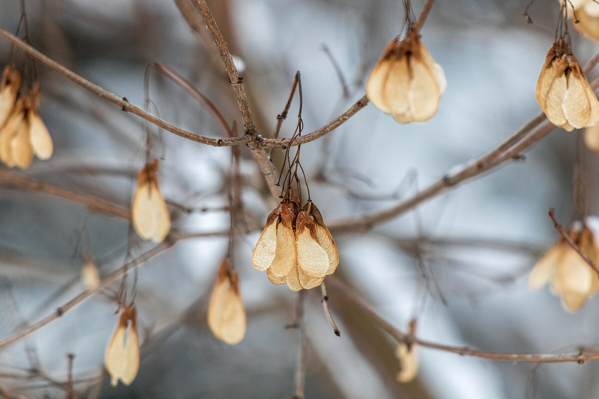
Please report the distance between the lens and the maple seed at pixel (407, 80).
0.207m
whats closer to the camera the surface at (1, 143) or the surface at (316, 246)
The surface at (316, 246)
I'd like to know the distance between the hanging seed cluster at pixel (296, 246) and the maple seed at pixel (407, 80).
0.064m
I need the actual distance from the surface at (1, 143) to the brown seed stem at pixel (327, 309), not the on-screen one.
0.165m
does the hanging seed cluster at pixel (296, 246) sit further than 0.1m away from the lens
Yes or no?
Yes
